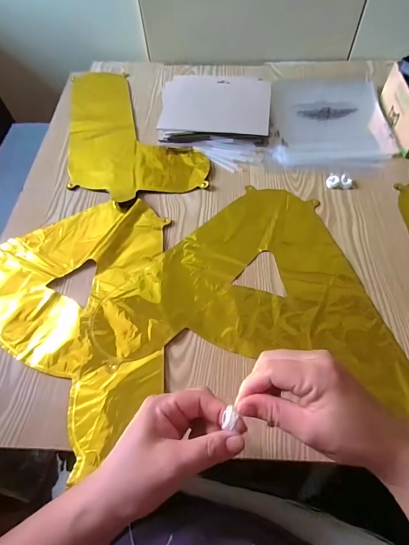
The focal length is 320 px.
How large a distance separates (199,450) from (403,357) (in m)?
0.287

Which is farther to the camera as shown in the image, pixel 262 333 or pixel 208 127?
pixel 208 127

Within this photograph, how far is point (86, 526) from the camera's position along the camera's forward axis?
0.219m

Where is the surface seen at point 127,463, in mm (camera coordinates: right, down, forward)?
(-55, 138, 225)

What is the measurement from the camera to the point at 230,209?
20.50 inches

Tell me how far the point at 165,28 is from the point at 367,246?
0.622 metres

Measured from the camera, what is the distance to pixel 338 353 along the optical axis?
38.4cm

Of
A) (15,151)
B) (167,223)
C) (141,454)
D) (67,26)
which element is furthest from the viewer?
(67,26)

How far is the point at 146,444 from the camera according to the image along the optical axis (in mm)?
231

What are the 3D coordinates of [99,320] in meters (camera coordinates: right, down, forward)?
(-0.139, 0.063, 0.417)

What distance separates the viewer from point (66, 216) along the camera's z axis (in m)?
0.532

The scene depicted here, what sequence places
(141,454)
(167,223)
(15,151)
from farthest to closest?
(15,151)
(167,223)
(141,454)

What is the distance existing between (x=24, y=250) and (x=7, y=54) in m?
0.816

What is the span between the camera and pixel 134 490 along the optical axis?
0.217 m

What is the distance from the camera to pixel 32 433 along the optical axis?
36.0 centimetres

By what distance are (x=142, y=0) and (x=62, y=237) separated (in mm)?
528

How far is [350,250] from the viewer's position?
18.30 inches

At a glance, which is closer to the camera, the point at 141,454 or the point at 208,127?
the point at 141,454

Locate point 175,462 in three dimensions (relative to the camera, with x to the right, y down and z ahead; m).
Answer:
(-0.021, 0.135, 0.223)

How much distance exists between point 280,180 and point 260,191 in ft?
0.144

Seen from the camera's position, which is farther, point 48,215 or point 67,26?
point 67,26

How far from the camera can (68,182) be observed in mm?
562

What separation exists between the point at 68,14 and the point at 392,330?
49.50 inches
